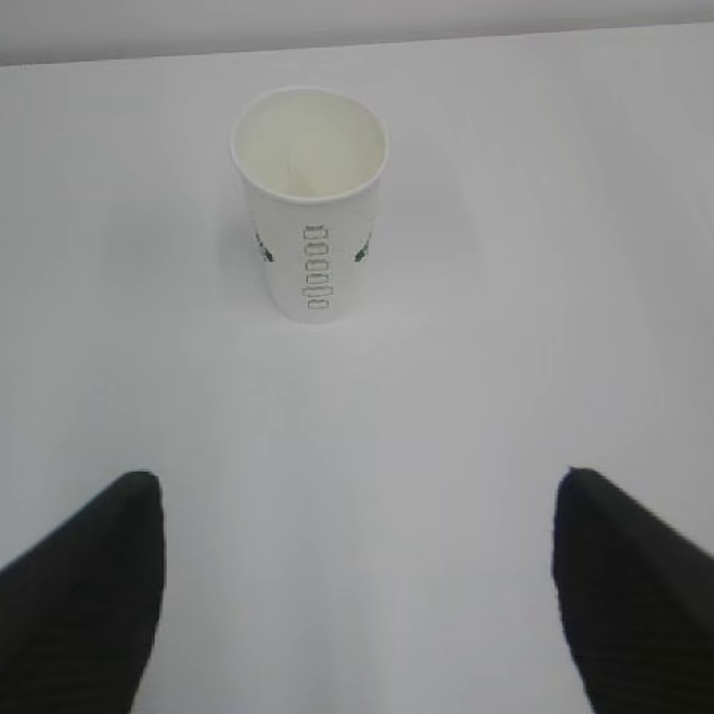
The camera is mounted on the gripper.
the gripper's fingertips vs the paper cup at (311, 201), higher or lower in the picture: lower
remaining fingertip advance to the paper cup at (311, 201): 24.9 centimeters
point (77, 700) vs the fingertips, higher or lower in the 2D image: lower
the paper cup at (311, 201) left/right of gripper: left
